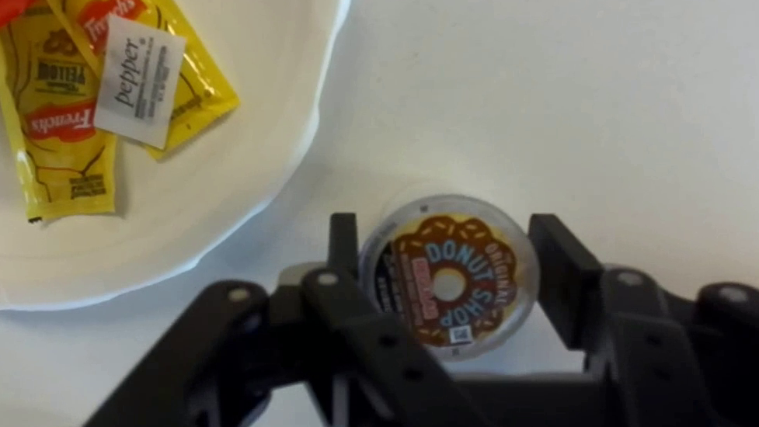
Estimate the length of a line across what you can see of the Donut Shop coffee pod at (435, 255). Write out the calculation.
Actual size ≈ 4.7 cm
Edge pixels: (387, 215), (520, 325)
Size in the image = sqrt((520 - 387)^2 + (325 - 215)^2) = 173 px
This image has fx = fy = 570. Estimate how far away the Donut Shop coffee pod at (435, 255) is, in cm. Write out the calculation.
Depth = focal length * actual size / size in the image = 570 * 4.7 / 173 = 15.5 cm
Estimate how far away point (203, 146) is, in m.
0.190
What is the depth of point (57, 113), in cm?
18.7
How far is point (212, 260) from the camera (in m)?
0.205
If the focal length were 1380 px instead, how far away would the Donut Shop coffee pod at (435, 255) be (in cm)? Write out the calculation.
Depth = focal length * actual size / size in the image = 1380 * 4.7 / 173 = 37.5 cm
